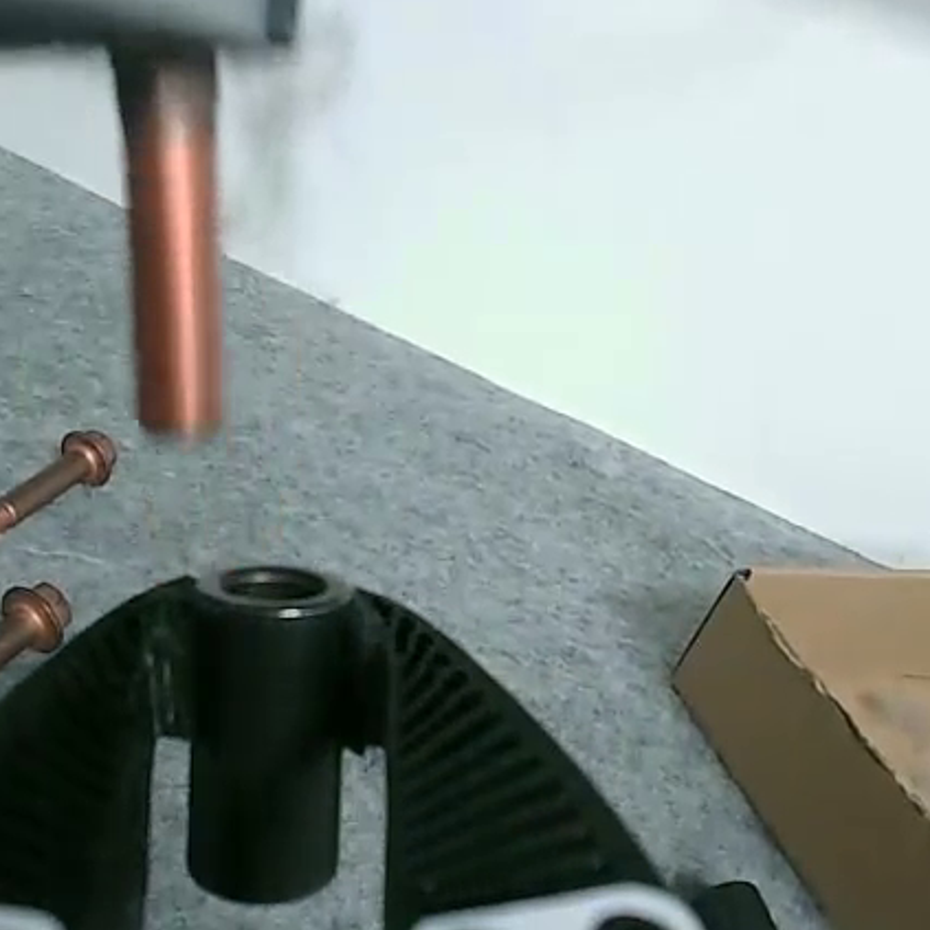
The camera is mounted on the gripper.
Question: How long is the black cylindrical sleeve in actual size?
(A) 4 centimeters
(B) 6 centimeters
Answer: A

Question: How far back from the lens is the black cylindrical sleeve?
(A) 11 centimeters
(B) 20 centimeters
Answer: A

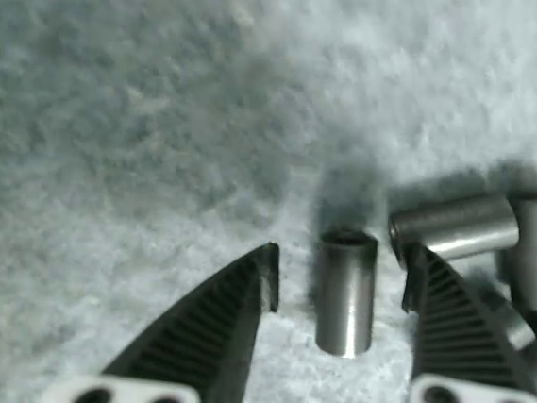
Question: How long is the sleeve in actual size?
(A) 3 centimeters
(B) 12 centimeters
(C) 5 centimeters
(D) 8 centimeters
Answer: A

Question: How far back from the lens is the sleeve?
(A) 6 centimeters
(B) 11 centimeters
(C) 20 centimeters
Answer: B

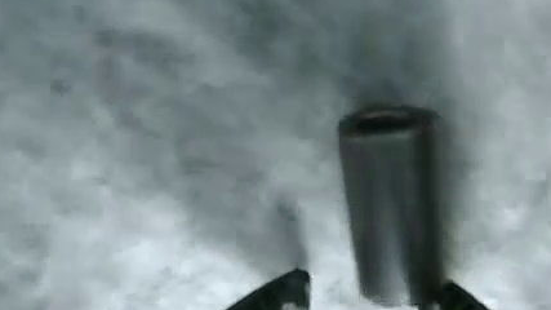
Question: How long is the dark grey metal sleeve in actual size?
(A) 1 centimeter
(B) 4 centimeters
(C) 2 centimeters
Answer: B

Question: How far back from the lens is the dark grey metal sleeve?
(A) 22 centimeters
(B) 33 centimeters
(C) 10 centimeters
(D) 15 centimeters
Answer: C

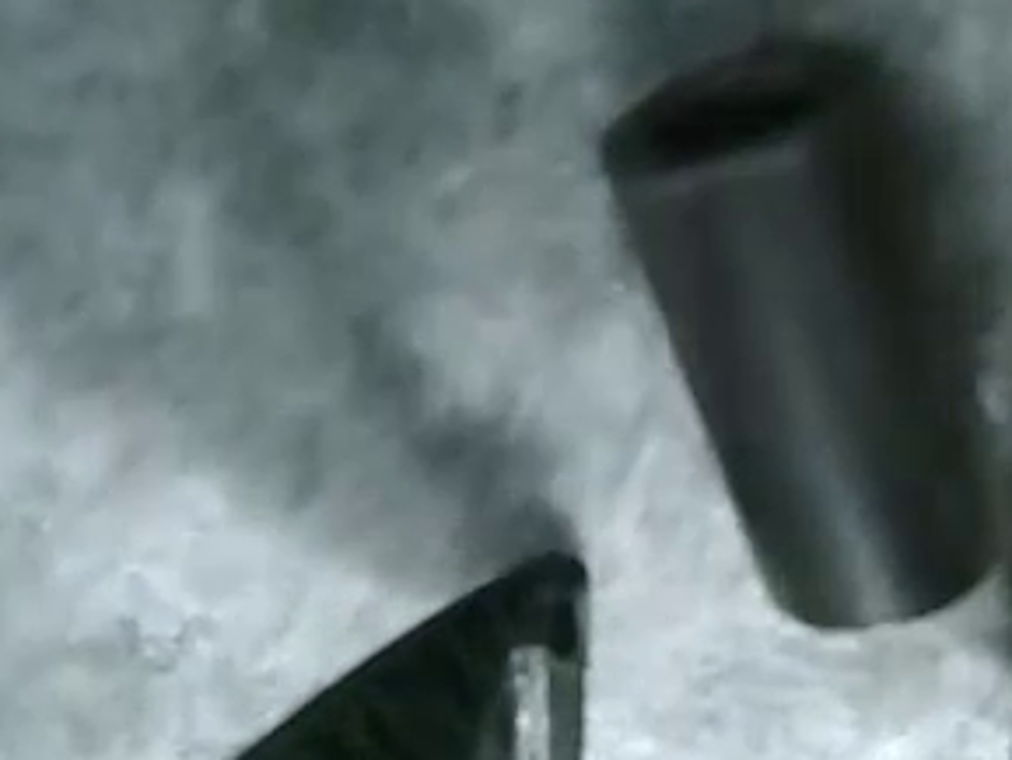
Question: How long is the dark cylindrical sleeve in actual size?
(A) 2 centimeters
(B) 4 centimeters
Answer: B

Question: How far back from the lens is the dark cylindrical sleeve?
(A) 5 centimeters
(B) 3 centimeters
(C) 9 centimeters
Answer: C

